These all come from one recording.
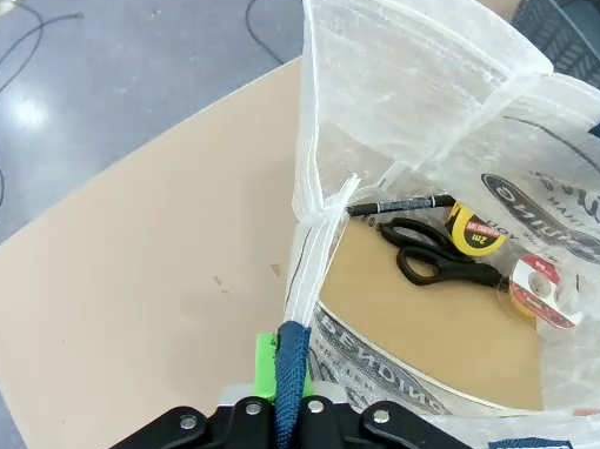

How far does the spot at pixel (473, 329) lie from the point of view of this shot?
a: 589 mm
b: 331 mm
b
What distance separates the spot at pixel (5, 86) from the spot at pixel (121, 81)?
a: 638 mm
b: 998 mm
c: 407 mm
a
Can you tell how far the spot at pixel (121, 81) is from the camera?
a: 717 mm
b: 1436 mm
b
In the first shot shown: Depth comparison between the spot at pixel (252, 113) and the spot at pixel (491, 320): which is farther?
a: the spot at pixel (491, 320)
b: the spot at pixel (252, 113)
b
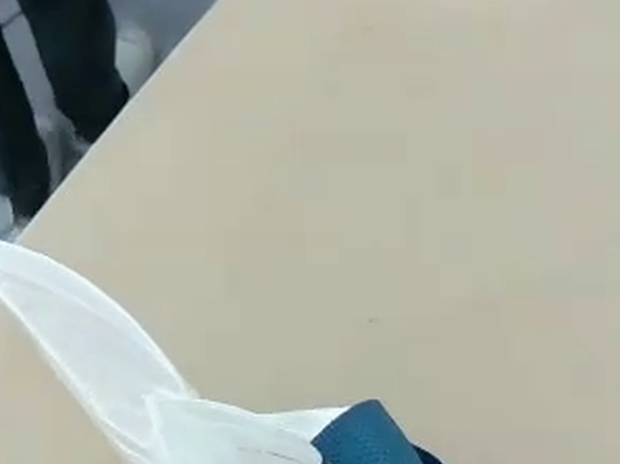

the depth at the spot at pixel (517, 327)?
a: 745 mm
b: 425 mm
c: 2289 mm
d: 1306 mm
b
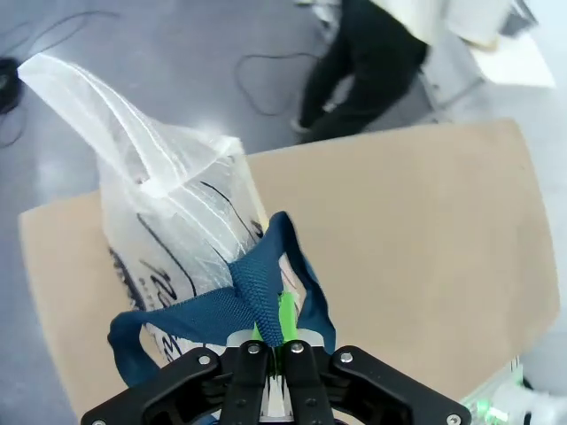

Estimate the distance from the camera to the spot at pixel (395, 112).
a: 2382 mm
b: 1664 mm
b
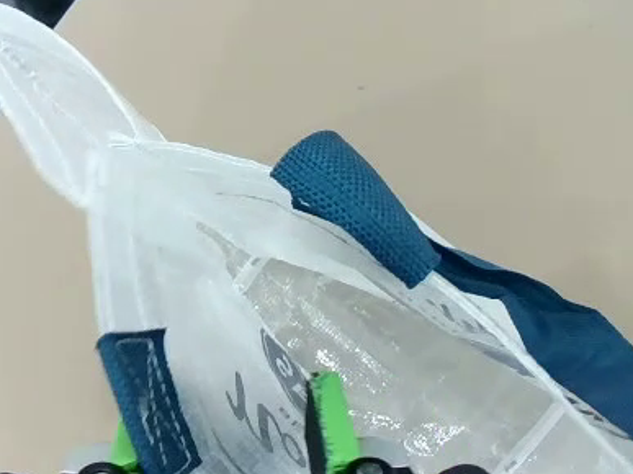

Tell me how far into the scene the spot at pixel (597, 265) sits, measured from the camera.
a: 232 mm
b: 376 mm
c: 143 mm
b
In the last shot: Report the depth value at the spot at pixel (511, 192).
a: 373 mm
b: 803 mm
a
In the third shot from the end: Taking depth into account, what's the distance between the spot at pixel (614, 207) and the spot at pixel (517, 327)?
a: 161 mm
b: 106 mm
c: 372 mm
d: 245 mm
b
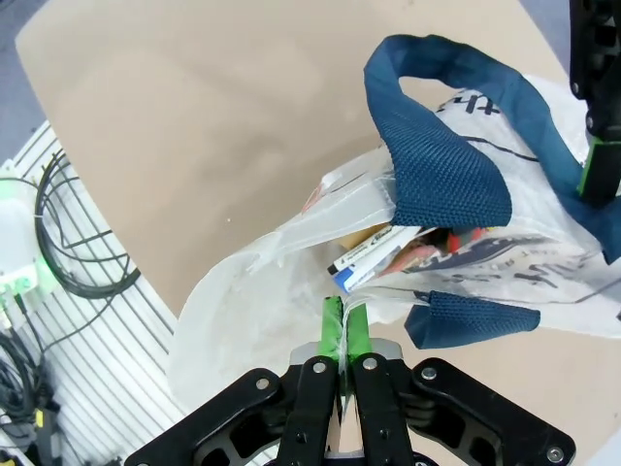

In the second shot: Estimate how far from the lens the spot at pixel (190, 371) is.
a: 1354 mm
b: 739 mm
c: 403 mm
c
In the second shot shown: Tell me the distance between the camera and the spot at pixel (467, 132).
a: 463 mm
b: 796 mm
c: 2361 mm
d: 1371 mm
a
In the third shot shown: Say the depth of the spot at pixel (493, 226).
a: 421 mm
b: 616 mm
b
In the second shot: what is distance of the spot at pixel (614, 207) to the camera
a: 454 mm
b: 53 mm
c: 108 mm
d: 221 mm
a
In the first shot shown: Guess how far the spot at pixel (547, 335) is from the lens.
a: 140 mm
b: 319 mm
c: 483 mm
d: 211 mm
b
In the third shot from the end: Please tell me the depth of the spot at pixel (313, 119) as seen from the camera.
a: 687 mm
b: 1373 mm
b
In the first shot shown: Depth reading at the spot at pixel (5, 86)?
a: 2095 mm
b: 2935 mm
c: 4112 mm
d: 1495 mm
d
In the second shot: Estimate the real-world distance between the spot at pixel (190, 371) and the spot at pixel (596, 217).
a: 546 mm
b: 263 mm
b
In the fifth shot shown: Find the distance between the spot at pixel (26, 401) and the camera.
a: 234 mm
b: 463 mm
b
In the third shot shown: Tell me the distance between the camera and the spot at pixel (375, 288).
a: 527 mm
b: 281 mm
a
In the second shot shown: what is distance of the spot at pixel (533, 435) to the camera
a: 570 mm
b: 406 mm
b
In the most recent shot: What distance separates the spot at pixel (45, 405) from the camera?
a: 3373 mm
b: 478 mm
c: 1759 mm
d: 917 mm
b
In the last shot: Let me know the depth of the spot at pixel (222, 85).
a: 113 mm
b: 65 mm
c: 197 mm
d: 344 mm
d
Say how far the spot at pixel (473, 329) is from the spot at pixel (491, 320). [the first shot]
19 mm.
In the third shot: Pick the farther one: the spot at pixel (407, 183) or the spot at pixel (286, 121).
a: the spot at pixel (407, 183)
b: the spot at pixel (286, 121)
b
